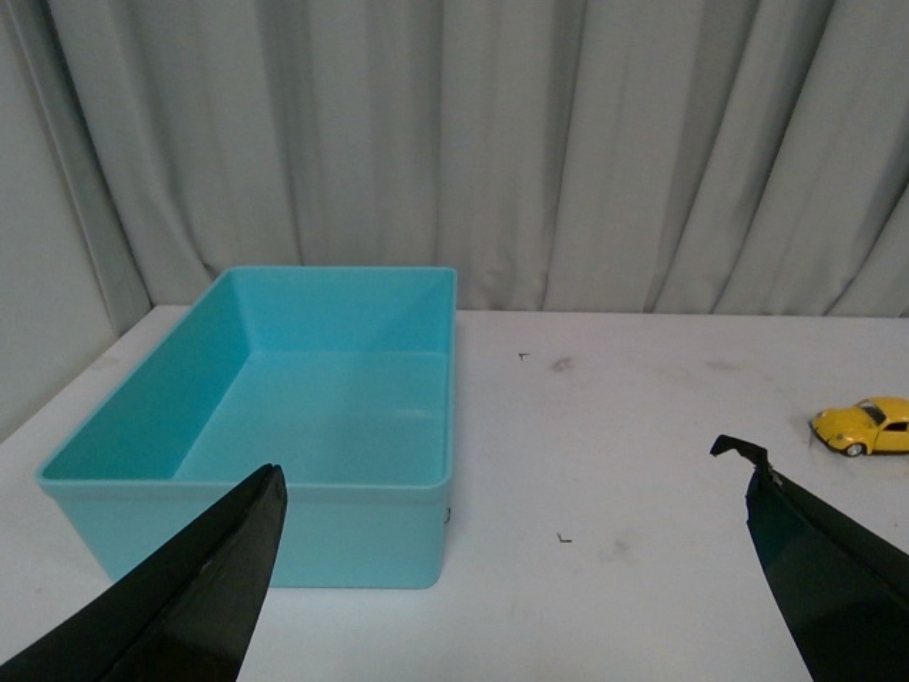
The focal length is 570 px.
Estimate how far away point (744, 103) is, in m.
0.56
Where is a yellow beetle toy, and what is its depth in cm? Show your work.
Pixel: (862, 424)
Edge pixels: (858, 402), (861, 453)
Size in pixels = √((861 - 858)² + (453 - 402)²) = 51 px
Real size ≈ 4.4 cm
Distance = focal length · real size / size in pixels = 570 · 4.4 / 51 = 49.2 cm
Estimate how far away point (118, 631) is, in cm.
6.3
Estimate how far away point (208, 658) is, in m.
0.08
